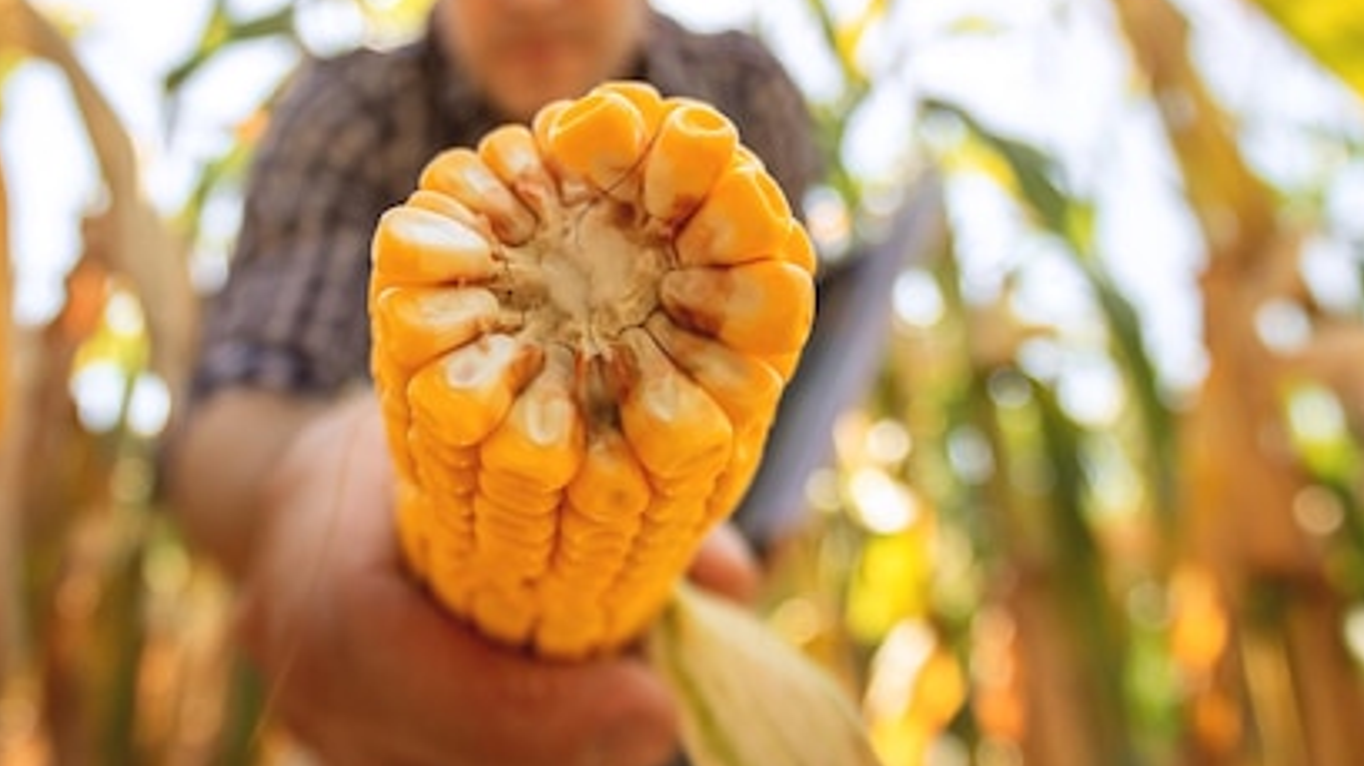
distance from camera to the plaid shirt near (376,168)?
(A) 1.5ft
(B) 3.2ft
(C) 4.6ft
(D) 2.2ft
(C) 4.6ft
